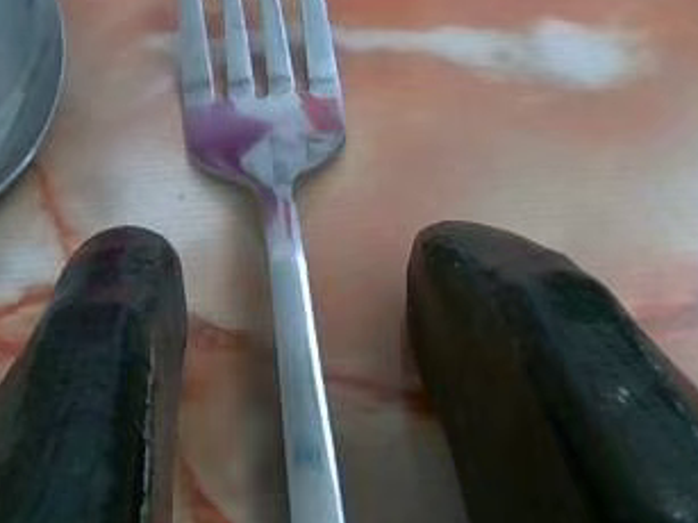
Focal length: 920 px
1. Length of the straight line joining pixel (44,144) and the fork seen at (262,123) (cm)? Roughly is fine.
3 cm
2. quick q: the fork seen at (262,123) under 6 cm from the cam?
nope
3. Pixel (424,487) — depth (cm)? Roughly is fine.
9 cm
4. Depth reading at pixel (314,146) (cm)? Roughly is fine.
12 cm
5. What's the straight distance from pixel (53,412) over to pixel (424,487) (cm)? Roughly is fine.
4 cm
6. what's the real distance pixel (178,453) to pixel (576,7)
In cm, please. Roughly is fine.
9 cm
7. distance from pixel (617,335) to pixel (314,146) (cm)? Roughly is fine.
5 cm
